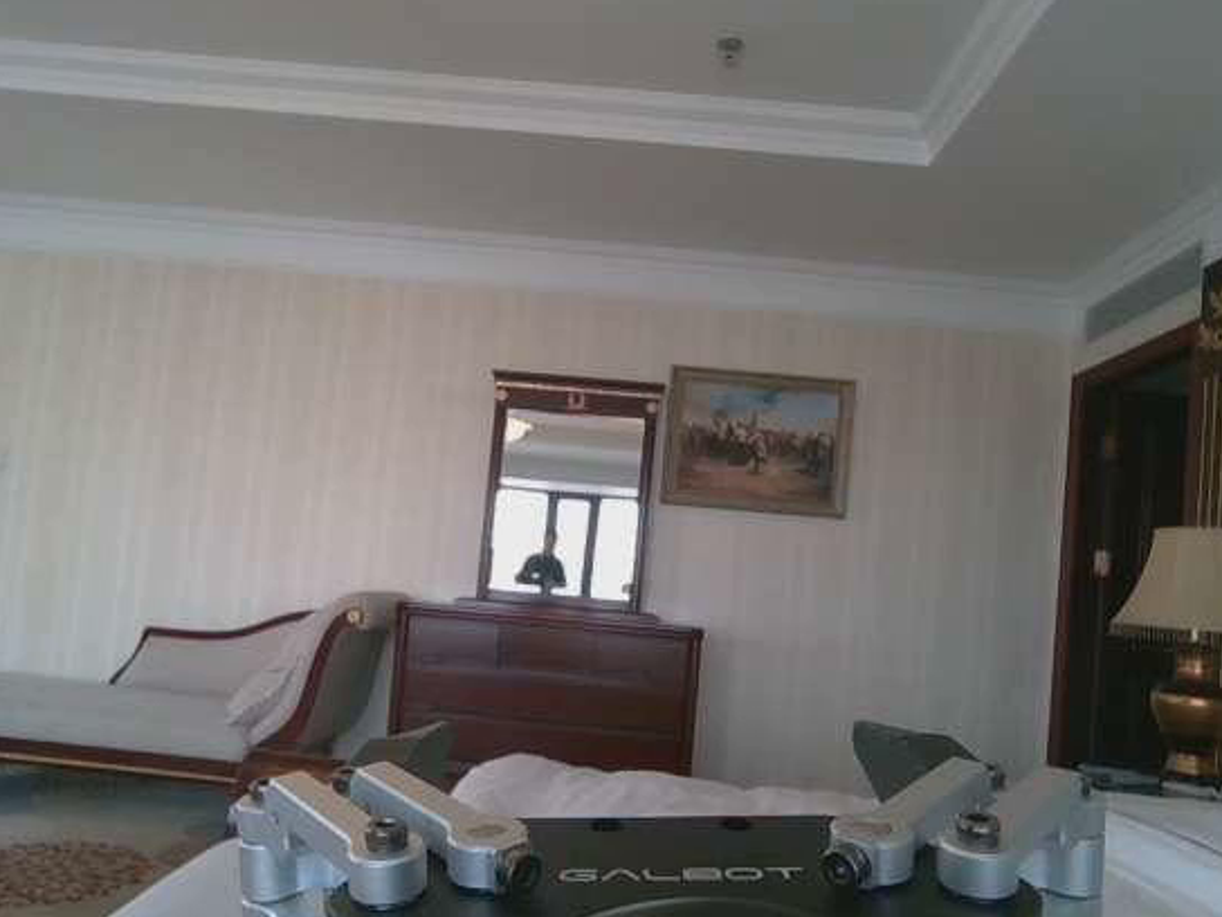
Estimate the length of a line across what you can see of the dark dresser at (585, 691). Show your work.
Real size ≈ 111.6 cm
Edge pixels: (393, 681), (694, 698)
Size in the image = √((694 - 393)² + (698 - 681)²) = 301 px
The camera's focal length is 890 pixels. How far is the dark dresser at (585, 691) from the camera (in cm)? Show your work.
Distance = focal length · real size / size in the image = 890 · 111.6 / 301 = 330.0 cm
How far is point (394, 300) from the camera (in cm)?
382.4
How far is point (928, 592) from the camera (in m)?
3.757
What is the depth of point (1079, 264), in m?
3.560
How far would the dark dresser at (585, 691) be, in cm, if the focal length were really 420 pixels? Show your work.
Distance = focal length · real size / size in the image = 420 · 111.6 / 301 = 155.7 cm
